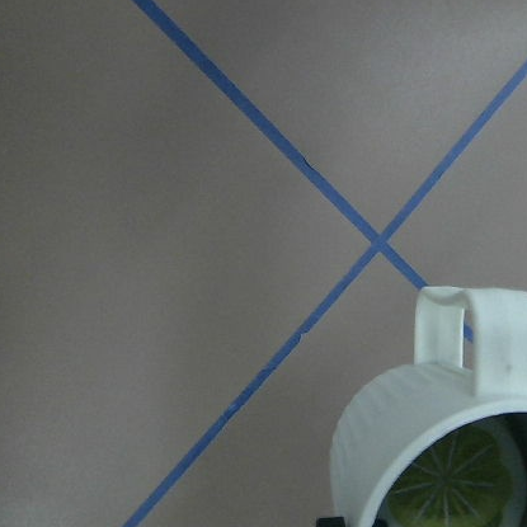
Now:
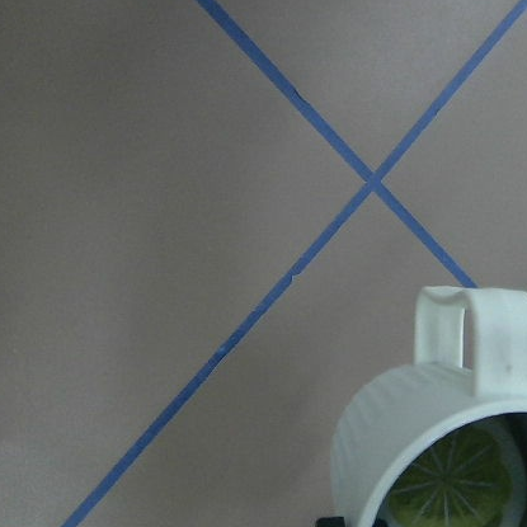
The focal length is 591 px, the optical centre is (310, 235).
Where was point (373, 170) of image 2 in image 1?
[380, 232]
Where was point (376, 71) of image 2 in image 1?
[382, 139]
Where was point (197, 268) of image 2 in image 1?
[210, 330]
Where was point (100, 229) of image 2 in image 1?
[118, 295]
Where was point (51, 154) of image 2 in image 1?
[73, 227]
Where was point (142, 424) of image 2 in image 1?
[156, 480]
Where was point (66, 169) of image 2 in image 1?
[87, 241]
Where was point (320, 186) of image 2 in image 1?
[328, 248]
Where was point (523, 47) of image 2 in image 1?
[524, 111]
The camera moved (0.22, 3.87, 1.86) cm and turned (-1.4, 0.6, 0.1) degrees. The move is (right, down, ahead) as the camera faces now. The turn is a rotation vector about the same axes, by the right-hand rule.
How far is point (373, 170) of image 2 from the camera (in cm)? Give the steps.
In image 1: (380, 232)
Lens distortion: small
Corrected for the turn = (380, 232) rotated by (1.4, -0.6, -0.1) degrees = (374, 217)
Parallax in y = 217 - 170 = 47 px
Pixels from centre = 217 - 235 = -18 px
Depth = (focal length · move down - pixels from centre · move ahead) / parallax = (591 · 3.87 - (-18) · 1.86) / 47 = (2287.17 - (-33.48)) / 47 = 2320.65 / 47 = 49.4 cm
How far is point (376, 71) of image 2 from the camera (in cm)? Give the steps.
In image 1: (382, 139)
Lens distortion: small
Corrected for the turn = (382, 139) rotated by (1.4, -0.6, -0.1) degrees = (376, 124)
Parallax in y = 124 - 71 = 53 px
Pixels from centre = 124 - 235 = -111 px
Depth = (focal length · move down - pixels from centre · move ahead) / parallax = (591 · 3.87 - (-111) · 1.86) / 53 = (2287.17 - (-206.46)) / 53 = 2493.63 / 53 = 47.0 cm
